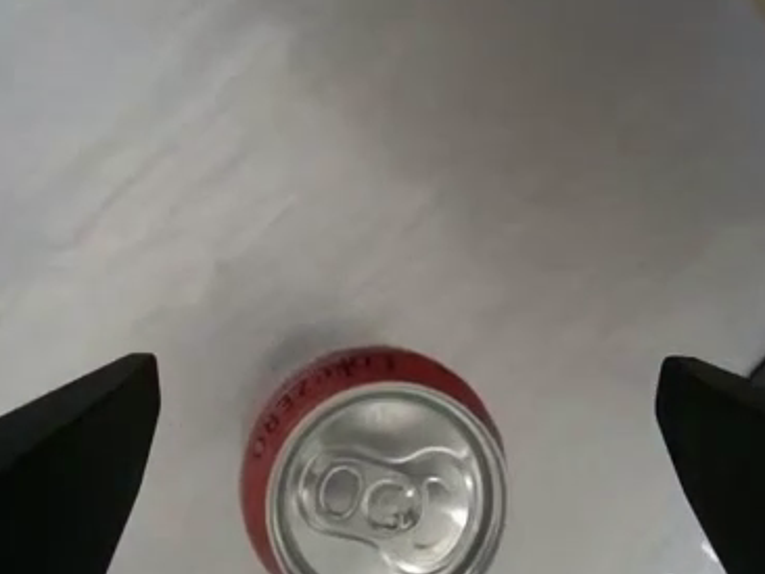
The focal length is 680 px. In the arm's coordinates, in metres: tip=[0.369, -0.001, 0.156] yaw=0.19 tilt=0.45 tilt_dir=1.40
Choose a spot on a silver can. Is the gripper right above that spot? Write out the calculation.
Silver can: pixel (373, 466)
Spot straight below the gripper: (333, 371)
Offset right in the picture ≈ 0.008 m
Offset up in the picture ≈ -0.021 m
Picture right, in the arm's axes = (cos(yaw), sin(yaw)) = (cos(0.19), sin(0.19)) = (0.982, 0.189)
Picture up, in the arm's axes = (-sin(yaw), cos(yaw)) = (-0.189, 0.982)
Move = offset right × picture right + offset up × picture up = 0.008 × (0.982, 0.189) + (-0.021) × (-0.189, 0.982) = (0.012, -0.019) m
Goal = tip + move = (0.369, -0.001) + (0.012, -0.019) = (0.381, -0.020) m
Distance to move = √(0.012² + (-0.019)²) = 0.022 m
Lined up (within 0.02 m)? 0.022 ≥ 0.02, so no
